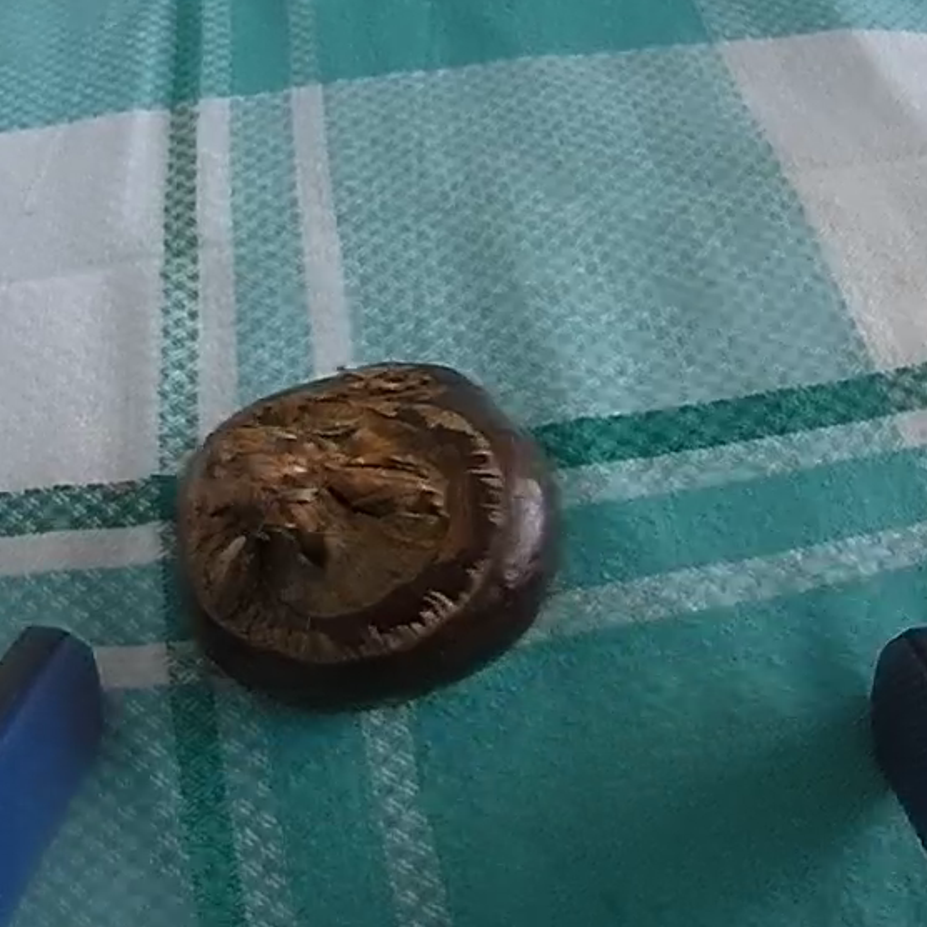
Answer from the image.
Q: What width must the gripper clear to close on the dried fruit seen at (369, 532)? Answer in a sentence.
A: A gripper closing on the dried fruit seen at (369, 532) needs an opening of about 41mm.
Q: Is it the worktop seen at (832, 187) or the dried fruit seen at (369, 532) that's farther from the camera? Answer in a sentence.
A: Between the worktop seen at (832, 187) and the dried fruit seen at (369, 532), the object deeper in the scene is the worktop.
